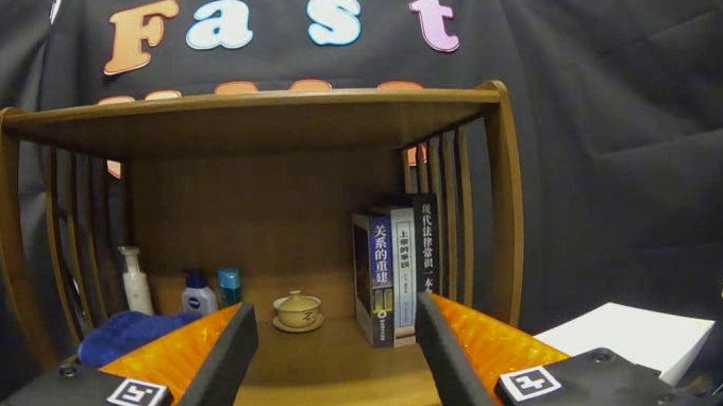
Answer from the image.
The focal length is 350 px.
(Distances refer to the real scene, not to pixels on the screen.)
### distance the spot at pixel (123, 250) and the spot at pixel (230, 206)
No need to be exact.
roughly 22 cm

### The lidded cup — depth? No need to be exact.
roughly 56 cm

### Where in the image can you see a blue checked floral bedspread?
blue checked floral bedspread not found

### what is distance of the spot at pixel (253, 5) to the camera
No need to be exact.
roughly 104 cm

### Nearer to camera: the blue cloth, or the spot at pixel (577, 287)?
the blue cloth

### Check whether the camera can see a wooden cabinet. Answer yes or no.
yes

